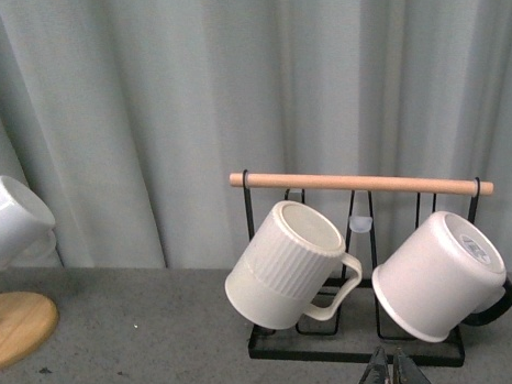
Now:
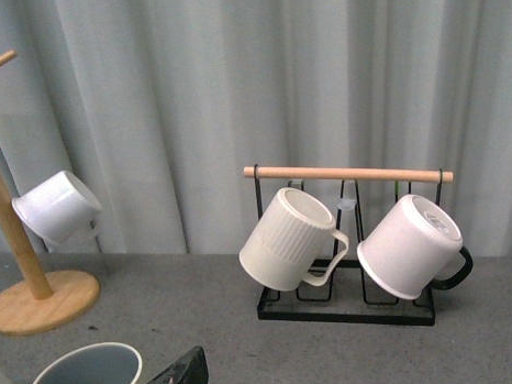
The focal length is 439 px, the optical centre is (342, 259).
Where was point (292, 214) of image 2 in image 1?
[292, 238]
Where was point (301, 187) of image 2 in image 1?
[302, 198]
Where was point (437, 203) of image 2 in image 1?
[472, 220]
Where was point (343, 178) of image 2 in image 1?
[354, 188]
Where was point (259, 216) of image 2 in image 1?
[250, 235]
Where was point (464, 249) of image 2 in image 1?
[507, 282]
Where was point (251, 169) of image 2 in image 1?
[239, 177]
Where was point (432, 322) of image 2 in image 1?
[460, 363]
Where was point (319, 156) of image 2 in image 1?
[322, 159]
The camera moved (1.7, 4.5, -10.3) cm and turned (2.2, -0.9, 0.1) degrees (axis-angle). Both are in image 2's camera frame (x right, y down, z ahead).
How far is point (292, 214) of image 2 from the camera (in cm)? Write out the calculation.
In image 1: (292, 238)
Lens distortion: small
Corrected for the turn = (292, 238) rotated by (-2.2, 0.9, -0.1) degrees = (299, 255)
Parallax in y = 255 − 214 = 41 px
Pixels from centre = 255 − 259 = -4 px
Depth = (focal length × move down − pixels from centre × move ahead) ÷ parallax = (439 × 4.5 − (-4) × (-10.3)) ÷ 41 = (1975.5 − 41.2) ÷ 41 = 1934.3 ÷ 41 = 47.2 cm
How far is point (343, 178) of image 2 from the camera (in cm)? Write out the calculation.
In image 1: (354, 188)
Lens distortion: small
Corrected for the turn = (354, 188) rotated by (-2.2, 0.9, -0.1) degrees = (361, 205)
Parallax in y = 205 − 178 = 27 px
Pixels from centre = 205 − 259 = -54 px
Depth = (focal length × move down − pixels from centre × move ahead) ÷ parallax = (439 × 4.5 − (-54) × (-10.3)) ÷ 27 = (1975.5 − 556.2) ÷ 27 = 1419.3 ÷ 27 = 52.6 cm
